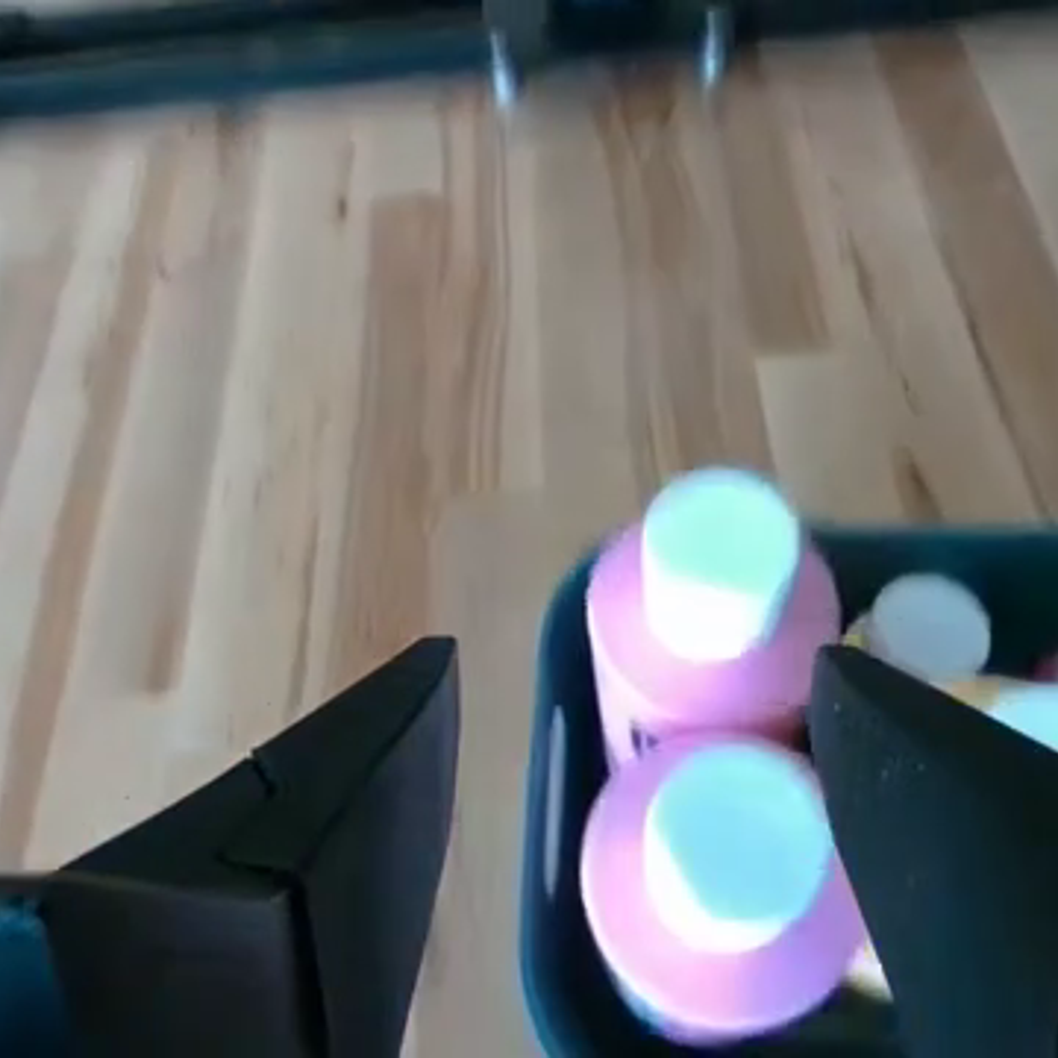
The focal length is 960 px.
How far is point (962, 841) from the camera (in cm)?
7.5
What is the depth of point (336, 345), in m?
0.413
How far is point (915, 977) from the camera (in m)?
0.083
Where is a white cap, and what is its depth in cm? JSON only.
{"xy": [718, 533], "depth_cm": 16.5}
